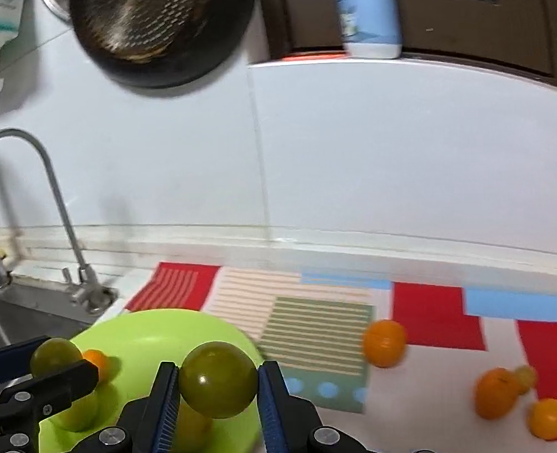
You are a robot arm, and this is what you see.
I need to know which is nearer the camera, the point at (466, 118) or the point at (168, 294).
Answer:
The point at (466, 118).
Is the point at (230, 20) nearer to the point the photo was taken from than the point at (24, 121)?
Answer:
Yes.
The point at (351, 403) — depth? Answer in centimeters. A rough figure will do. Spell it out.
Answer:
Twenty-four centimetres.
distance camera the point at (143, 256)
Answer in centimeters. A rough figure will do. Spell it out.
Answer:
Forty-five centimetres.
